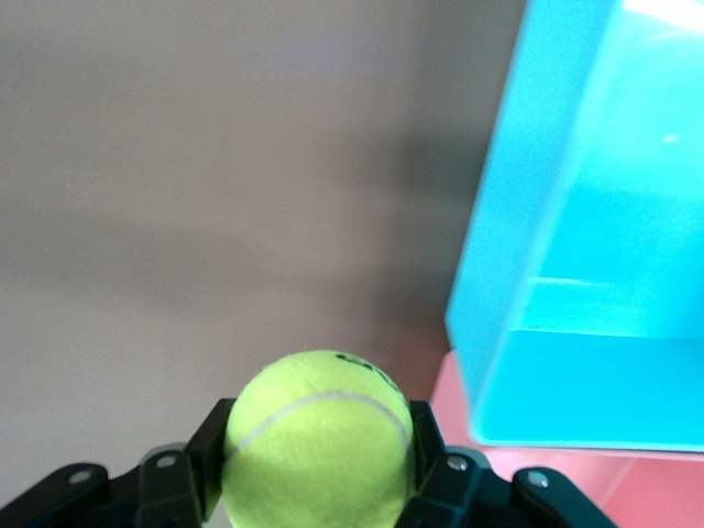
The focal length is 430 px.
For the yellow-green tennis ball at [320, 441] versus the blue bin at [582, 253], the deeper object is the blue bin.
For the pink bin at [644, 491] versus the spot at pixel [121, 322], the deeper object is the pink bin at [644, 491].
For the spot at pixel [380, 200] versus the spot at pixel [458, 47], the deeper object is the spot at pixel [380, 200].
